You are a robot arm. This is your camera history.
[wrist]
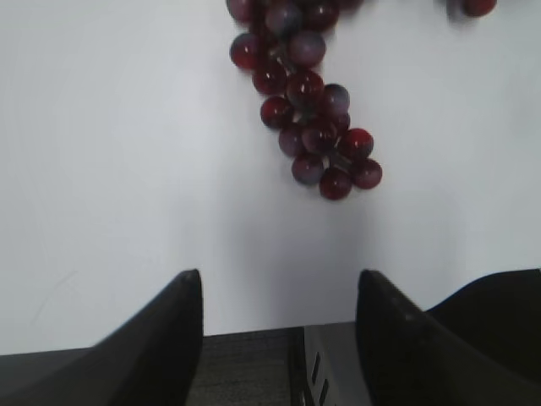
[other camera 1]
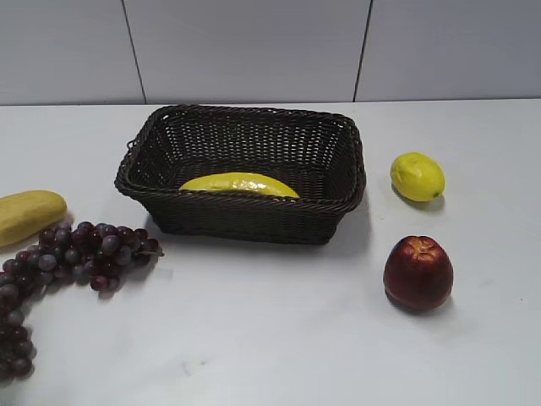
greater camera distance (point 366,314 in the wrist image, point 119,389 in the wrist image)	point 366,314 in the wrist image
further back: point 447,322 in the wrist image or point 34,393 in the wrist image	point 447,322 in the wrist image
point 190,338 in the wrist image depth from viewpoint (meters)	0.105
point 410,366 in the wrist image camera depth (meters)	0.078
